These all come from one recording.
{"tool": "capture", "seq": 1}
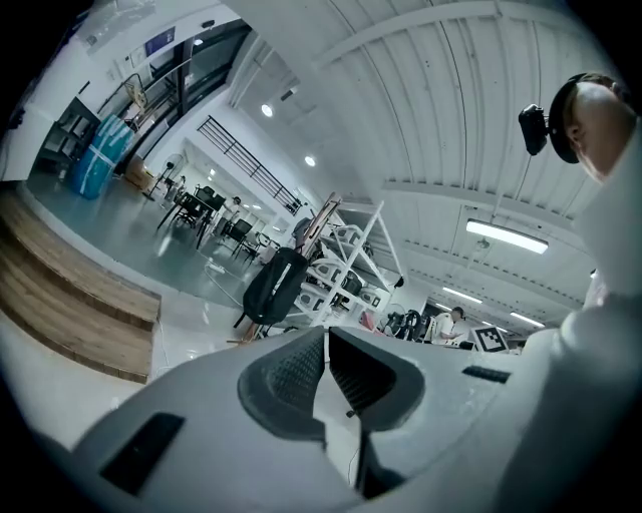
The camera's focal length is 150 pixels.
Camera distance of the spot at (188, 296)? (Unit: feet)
About 3.4 feet from the camera.
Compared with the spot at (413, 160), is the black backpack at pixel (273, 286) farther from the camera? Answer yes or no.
no
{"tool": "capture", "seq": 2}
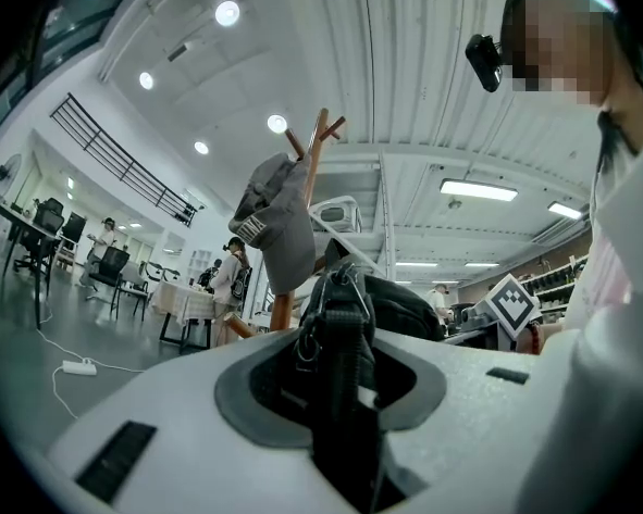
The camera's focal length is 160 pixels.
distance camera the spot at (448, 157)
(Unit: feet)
It's roughly 4.5 feet from the lens.
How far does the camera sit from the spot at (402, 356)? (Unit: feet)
I'd estimate 0.2 feet.
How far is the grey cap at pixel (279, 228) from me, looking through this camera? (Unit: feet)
Its depth is about 0.7 feet.
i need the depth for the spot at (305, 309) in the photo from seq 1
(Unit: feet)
The spot at (305, 309) in the photo from seq 1 sits about 4.9 feet away.
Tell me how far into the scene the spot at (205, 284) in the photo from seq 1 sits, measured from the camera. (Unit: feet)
4.6 feet from the camera.
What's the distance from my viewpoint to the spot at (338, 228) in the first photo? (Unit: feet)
Maybe 5.4 feet.
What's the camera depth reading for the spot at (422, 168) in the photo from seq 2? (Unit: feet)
About 5.9 feet.
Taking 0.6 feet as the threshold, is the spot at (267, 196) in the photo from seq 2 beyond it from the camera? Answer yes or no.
yes
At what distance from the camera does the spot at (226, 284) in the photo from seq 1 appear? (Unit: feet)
It's about 5.9 feet away.
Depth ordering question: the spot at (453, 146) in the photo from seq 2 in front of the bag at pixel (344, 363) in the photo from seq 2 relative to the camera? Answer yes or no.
no
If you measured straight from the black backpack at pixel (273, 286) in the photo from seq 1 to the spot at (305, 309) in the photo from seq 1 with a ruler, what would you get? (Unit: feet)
Close to 2.0 feet.
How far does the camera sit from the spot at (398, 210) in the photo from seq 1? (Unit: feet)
It's roughly 9.2 feet from the lens.
